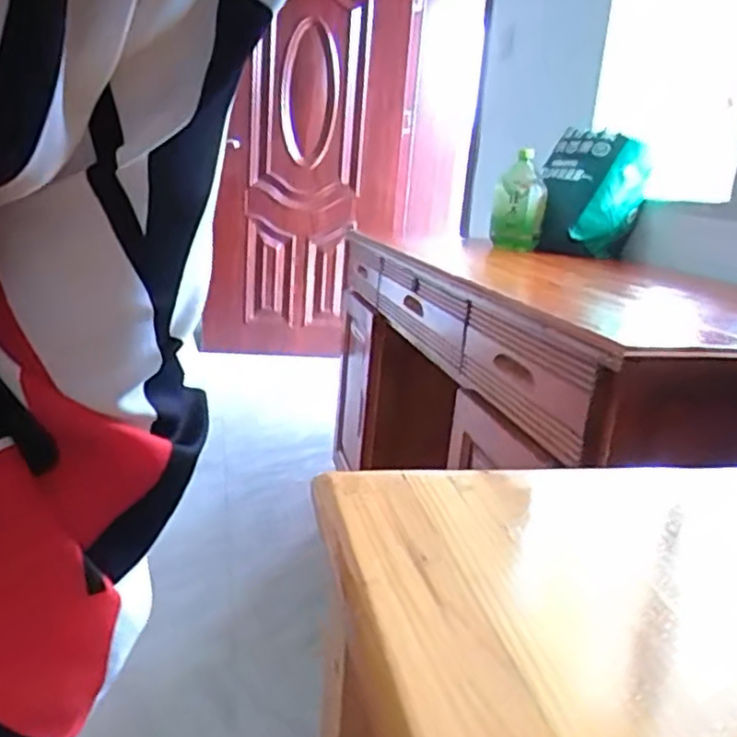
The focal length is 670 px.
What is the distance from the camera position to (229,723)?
1.084 m

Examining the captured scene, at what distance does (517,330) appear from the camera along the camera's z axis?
28.92 inches

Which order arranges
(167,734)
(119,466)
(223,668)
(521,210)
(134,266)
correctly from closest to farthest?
(134,266) → (119,466) → (167,734) → (223,668) → (521,210)

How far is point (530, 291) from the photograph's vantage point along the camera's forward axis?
129.0 cm

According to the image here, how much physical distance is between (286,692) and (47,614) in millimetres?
1006

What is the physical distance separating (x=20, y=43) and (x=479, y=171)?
197.0 centimetres

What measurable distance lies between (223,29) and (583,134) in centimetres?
133.7

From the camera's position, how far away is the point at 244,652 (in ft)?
3.964

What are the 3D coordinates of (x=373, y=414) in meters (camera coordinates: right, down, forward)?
(0.010, 0.094, 1.388)

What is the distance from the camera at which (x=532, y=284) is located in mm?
1288

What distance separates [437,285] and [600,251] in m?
0.583

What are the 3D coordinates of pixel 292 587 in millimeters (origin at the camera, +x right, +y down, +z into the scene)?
(-155, 446, 1364)

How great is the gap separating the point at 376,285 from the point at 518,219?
341mm

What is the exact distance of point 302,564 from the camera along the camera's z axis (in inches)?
56.05

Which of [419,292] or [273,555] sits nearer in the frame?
[419,292]

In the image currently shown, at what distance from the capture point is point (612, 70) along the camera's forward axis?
1940mm

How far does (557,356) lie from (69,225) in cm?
51.9

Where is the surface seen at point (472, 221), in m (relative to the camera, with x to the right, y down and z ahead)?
(0.333, -0.472, 2.150)

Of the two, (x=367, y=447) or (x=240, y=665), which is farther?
(x=367, y=447)

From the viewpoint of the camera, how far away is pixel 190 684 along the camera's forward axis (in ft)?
3.732

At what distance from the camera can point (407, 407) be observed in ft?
4.434

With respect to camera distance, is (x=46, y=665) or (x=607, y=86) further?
(x=607, y=86)

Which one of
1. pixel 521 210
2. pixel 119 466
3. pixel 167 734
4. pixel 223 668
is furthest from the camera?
pixel 521 210
